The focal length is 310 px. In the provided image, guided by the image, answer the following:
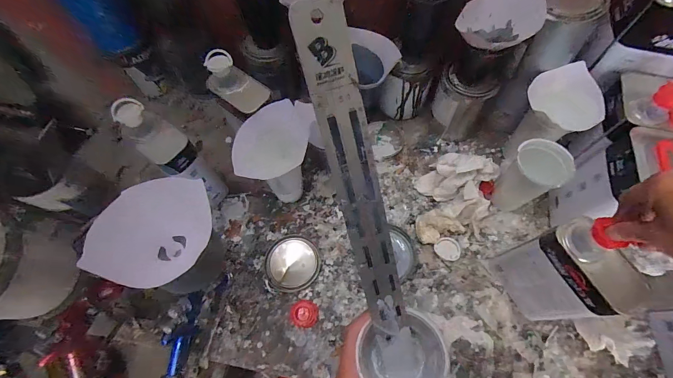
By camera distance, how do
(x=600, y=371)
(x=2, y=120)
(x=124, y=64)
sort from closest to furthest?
(x=2, y=120) < (x=600, y=371) < (x=124, y=64)

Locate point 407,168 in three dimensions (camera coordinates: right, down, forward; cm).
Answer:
(14.7, -4.3, 64.4)

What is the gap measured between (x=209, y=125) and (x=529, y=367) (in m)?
0.767

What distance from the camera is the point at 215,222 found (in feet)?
1.967

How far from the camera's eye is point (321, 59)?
0.188 m

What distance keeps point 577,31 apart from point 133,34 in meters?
0.794

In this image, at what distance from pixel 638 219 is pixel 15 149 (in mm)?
777

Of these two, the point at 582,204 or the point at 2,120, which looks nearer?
the point at 2,120

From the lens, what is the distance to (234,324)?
0.529 meters

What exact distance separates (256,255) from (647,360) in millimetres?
652

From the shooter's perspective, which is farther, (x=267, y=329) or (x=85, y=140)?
(x=85, y=140)

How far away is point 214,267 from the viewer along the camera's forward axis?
49.5 cm

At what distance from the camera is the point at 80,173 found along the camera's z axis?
1.891 ft

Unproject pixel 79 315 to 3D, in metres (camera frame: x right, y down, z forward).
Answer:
(-0.346, 0.170, 0.421)

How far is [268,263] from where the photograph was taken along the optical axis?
0.562 meters

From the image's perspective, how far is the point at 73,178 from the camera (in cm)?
55.4

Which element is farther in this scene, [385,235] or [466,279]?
[466,279]

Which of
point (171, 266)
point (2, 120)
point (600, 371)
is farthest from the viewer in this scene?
point (600, 371)

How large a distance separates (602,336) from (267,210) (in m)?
0.590

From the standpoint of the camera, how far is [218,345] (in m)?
0.518

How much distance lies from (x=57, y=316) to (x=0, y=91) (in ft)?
1.154

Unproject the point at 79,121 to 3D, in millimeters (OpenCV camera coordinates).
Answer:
(-491, -129, 596)

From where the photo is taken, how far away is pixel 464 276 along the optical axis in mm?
542
